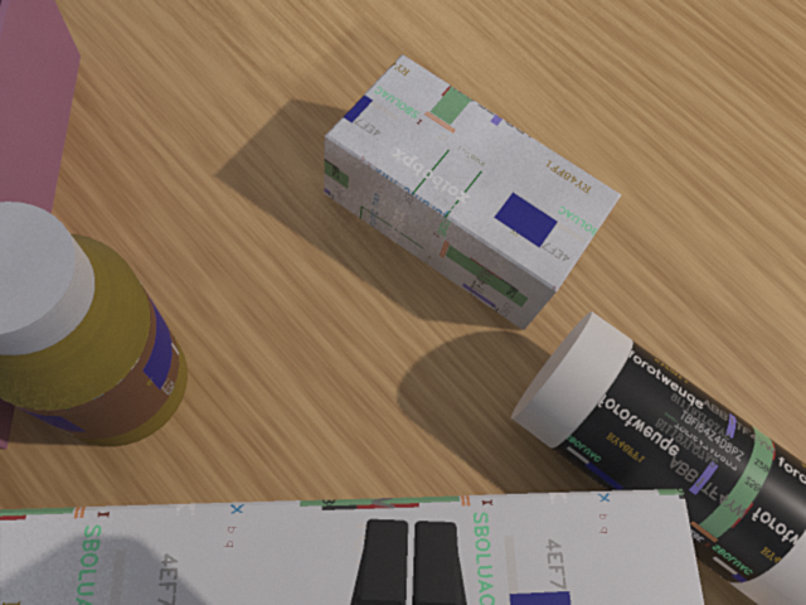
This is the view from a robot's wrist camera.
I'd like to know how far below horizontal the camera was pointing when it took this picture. 68°
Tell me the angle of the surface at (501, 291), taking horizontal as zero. 90°
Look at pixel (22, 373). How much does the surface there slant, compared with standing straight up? 27°
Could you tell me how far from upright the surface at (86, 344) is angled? 26°
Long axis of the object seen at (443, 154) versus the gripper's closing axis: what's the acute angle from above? 33°
